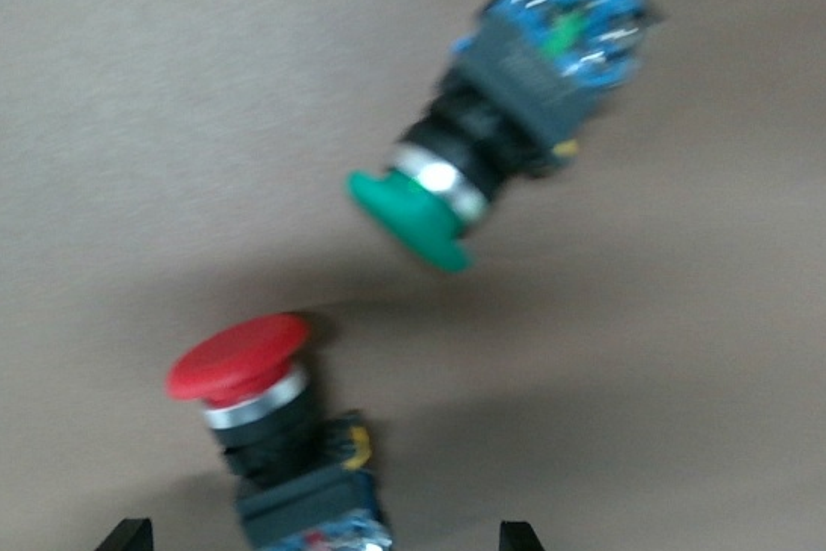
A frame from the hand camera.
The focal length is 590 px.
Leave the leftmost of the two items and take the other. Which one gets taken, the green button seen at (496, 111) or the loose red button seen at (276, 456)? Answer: the green button
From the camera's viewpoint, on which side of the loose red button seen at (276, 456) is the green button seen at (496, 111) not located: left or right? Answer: left
